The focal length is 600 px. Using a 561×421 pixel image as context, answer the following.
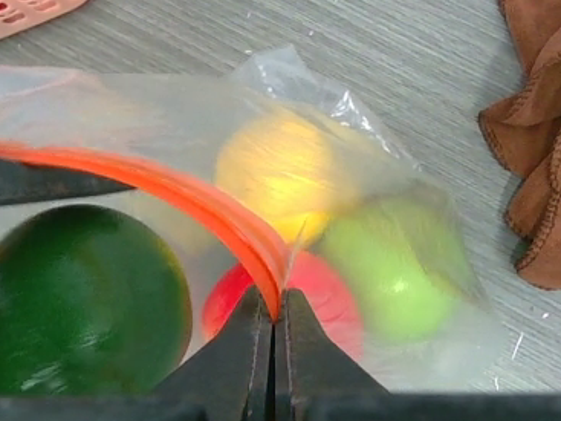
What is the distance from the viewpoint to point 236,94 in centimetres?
38.6

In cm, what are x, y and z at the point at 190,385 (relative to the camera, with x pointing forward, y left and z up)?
(8.6, 1.3, -2.5)

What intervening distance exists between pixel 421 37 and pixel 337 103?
0.225 feet

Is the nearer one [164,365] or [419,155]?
[164,365]

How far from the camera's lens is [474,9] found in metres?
0.385

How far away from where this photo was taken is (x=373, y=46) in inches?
15.31

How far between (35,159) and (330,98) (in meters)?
0.261

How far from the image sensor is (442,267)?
0.356 m

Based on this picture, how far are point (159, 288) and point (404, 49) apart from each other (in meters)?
0.276

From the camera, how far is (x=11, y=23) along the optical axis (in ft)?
1.265

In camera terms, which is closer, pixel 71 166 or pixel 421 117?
pixel 71 166

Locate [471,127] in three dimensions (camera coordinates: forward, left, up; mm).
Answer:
(379, -120, 52)

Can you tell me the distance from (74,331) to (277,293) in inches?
2.47

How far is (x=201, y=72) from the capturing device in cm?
39.8

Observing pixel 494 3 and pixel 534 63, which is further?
pixel 494 3

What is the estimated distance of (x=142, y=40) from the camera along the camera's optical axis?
403 millimetres

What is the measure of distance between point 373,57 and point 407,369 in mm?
196

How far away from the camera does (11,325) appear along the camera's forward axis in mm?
158

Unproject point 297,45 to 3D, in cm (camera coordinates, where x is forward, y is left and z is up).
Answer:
(39.4, -1.1, 10.7)

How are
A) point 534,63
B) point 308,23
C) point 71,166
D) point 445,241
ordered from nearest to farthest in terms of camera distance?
point 71,166 < point 534,63 < point 445,241 < point 308,23

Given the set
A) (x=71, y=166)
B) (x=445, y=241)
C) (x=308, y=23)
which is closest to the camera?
(x=71, y=166)

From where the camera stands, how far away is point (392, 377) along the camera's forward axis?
0.354 meters

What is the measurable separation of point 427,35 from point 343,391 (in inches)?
13.56
